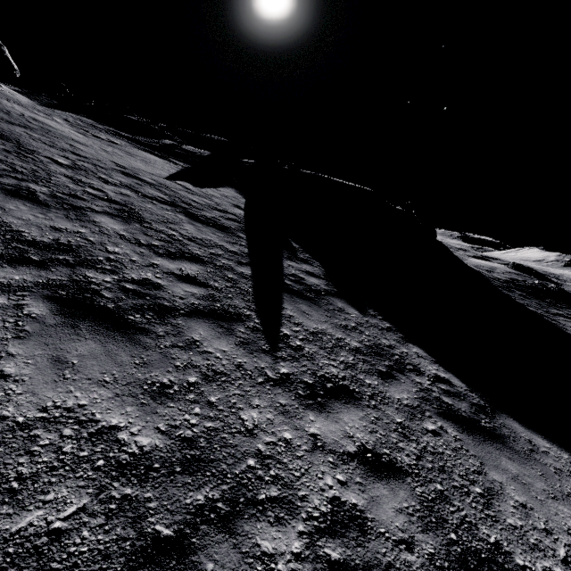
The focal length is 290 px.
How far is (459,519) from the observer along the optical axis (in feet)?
9.88

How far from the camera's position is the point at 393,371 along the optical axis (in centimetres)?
528

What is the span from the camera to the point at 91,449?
2293mm

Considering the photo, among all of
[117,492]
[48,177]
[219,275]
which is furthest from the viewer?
[48,177]

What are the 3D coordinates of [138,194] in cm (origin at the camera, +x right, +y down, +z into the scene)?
(-471, -294, 917)

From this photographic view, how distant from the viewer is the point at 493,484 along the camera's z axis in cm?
366

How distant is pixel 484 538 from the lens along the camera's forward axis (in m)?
2.92

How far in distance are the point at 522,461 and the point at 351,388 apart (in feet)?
9.23

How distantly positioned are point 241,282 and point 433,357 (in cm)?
469

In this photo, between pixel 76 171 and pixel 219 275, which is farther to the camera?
pixel 76 171

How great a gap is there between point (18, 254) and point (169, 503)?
413cm

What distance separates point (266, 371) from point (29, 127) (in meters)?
15.1

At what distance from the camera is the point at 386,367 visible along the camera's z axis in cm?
534

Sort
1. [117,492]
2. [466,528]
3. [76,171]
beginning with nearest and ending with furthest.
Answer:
[117,492]
[466,528]
[76,171]

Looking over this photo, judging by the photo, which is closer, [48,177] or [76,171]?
[48,177]

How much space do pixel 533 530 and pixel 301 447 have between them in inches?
113

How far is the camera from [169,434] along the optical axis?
264 centimetres

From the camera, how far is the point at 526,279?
37281mm

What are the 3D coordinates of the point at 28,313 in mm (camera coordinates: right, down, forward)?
(-2927, 321, 3258)

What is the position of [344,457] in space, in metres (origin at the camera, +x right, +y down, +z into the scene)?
(0.66, 1.90, 3.16)

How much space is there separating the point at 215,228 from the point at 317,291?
3.87 m

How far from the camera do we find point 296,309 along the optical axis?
6.08 meters

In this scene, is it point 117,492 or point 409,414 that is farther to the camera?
point 409,414
